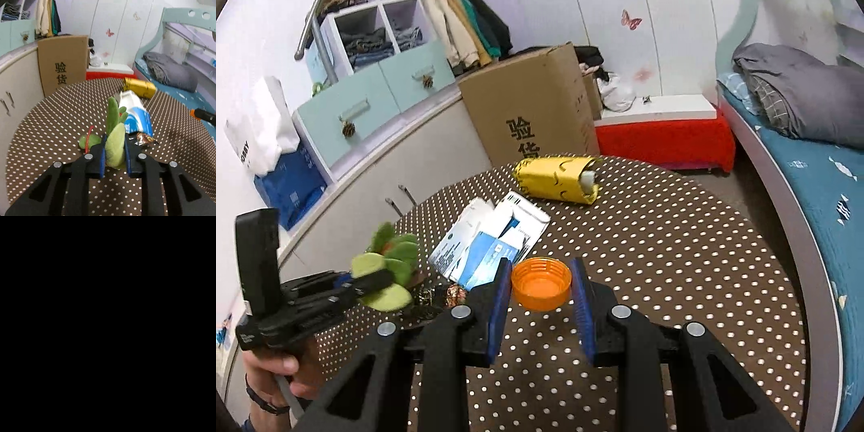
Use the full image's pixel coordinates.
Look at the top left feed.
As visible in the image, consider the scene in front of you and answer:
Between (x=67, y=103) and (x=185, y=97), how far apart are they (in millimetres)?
1328

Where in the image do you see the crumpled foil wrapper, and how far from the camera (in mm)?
(144, 139), 162 mm

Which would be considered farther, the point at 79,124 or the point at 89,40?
the point at 89,40

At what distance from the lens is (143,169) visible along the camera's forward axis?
0.206 feet

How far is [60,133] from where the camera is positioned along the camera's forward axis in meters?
0.175

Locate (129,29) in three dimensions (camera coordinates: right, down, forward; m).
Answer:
(0.297, -1.193, 1.172)

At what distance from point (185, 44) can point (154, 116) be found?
2.201 meters

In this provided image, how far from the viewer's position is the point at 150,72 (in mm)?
1272

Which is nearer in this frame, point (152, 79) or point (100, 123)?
point (100, 123)

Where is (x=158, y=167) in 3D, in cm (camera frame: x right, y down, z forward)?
(3.6, 4.4, 5.9)

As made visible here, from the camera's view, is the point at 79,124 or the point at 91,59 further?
the point at 91,59

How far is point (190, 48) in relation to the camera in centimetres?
133.1

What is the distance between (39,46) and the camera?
59.1 cm

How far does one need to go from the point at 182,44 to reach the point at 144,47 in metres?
0.921

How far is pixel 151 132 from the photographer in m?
0.180

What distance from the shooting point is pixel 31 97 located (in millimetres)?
677

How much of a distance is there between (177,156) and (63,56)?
0.938m

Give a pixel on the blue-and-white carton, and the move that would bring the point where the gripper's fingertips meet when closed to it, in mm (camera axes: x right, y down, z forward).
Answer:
(136, 114), offset (46, -25, 62)

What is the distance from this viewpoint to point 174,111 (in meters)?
0.279
